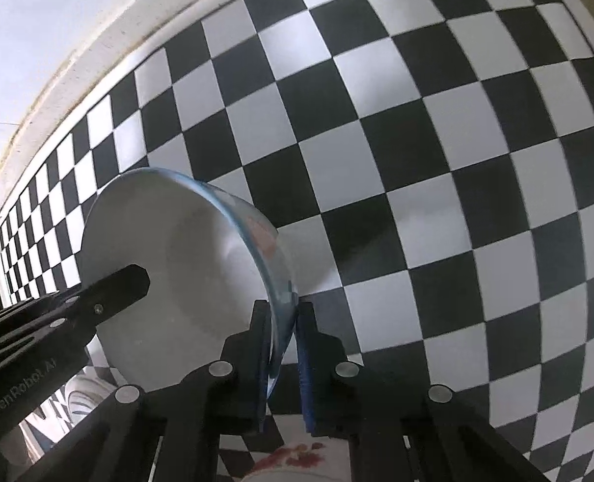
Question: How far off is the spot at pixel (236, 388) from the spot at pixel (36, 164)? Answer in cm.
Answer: ~42.3 cm

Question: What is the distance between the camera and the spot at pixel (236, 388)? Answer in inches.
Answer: ~2.9 in

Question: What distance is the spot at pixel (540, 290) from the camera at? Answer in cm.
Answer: ~13.6 cm

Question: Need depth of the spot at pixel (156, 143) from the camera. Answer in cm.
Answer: ~21.0 cm

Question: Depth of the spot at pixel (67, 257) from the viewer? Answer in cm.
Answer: ~27.5 cm

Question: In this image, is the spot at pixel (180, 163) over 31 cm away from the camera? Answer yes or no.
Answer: no

